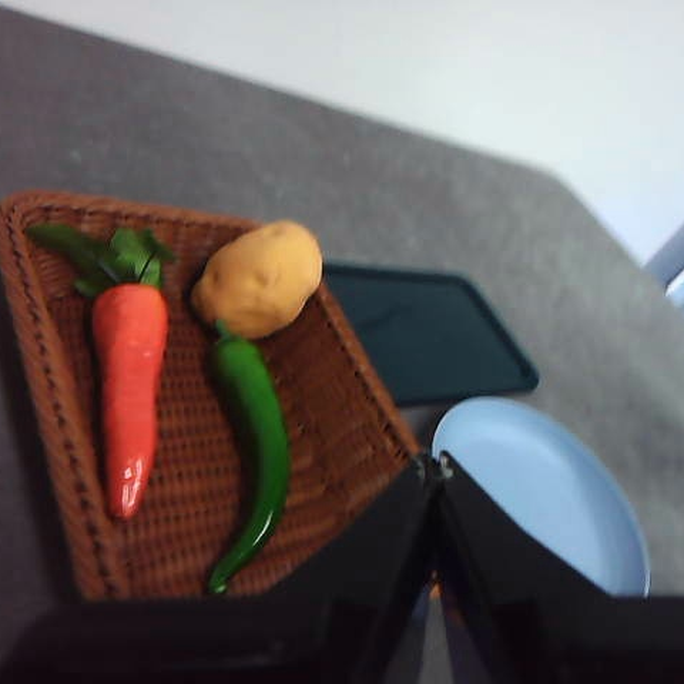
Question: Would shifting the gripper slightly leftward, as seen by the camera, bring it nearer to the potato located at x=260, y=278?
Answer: yes

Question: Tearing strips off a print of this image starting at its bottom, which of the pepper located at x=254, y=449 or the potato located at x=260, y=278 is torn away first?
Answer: the pepper

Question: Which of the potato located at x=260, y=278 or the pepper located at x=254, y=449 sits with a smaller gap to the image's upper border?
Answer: the potato

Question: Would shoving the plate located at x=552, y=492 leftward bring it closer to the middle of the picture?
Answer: yes

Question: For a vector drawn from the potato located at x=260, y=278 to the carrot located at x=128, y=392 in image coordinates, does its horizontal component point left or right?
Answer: left

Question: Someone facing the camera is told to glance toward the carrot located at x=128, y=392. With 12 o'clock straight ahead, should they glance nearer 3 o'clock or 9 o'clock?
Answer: 3 o'clock

